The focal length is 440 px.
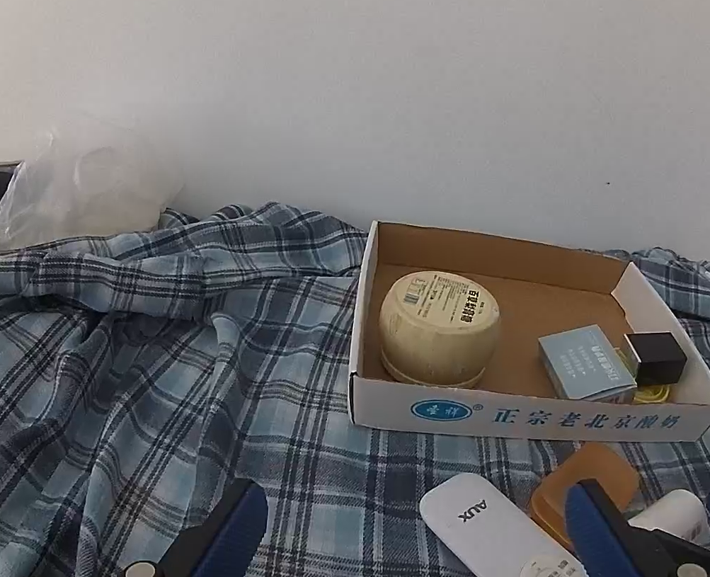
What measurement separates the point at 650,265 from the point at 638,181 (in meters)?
0.11

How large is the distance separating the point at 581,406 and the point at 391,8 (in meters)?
0.35

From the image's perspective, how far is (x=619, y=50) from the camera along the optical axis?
32.6 cm

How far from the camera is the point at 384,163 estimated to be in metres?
0.41

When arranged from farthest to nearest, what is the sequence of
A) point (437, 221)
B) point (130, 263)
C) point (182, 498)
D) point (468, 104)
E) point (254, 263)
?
1. point (437, 221)
2. point (468, 104)
3. point (254, 263)
4. point (130, 263)
5. point (182, 498)

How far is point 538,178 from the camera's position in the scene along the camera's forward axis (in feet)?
1.34

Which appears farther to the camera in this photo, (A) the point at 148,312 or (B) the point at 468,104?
(B) the point at 468,104

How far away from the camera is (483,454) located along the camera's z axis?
0.697 feet

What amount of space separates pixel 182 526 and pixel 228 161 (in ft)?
1.09

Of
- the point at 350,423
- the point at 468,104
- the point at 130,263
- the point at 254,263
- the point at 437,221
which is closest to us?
the point at 350,423

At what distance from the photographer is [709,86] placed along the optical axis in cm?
32.5

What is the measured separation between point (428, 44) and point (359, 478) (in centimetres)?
35.2

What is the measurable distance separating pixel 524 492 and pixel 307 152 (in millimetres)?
341

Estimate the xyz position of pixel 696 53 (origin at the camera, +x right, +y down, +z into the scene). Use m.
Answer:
(0.342, -0.279, 0.309)

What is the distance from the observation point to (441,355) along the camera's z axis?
229 mm

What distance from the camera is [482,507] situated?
0.17 m

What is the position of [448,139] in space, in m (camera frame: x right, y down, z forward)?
(0.084, -0.144, 0.393)

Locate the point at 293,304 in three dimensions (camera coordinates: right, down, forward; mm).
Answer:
(-46, 11, 324)

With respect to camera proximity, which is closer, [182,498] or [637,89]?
[182,498]

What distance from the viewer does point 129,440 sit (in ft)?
0.68

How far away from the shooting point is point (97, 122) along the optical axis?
1.026 ft

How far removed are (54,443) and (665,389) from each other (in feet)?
1.28
